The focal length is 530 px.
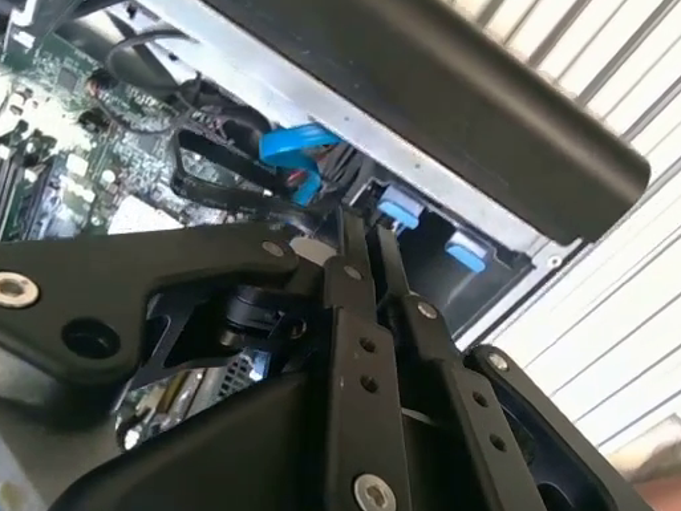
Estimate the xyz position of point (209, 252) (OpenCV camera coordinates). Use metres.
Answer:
(-0.026, -0.001, 0.104)

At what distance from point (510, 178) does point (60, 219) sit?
33.8cm

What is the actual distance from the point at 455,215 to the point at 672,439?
2.095 ft

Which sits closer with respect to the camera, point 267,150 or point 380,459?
point 380,459

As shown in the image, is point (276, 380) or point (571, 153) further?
point (571, 153)

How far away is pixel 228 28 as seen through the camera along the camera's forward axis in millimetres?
158

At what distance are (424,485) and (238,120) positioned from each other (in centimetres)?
28.2

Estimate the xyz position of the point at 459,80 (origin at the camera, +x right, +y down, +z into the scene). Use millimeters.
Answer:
(37, -53, 160)

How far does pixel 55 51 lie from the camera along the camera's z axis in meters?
0.324

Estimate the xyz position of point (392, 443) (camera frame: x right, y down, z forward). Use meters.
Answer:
(0.008, 0.027, 0.076)

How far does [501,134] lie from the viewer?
16.7 centimetres

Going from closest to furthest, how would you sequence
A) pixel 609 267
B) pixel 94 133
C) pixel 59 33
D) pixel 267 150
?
pixel 267 150 → pixel 59 33 → pixel 94 133 → pixel 609 267

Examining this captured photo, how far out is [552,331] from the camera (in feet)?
1.346

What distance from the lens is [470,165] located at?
17.2 cm

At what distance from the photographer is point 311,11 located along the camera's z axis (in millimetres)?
154

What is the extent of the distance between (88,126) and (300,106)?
237mm

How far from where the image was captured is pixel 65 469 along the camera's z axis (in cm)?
6.4

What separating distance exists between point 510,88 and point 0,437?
0.509 ft

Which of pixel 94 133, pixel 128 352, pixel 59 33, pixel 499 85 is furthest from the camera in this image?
pixel 94 133

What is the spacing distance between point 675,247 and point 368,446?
1.200ft

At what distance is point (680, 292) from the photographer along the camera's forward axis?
0.376m

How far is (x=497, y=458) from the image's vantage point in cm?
8.1

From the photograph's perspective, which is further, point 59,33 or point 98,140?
point 98,140
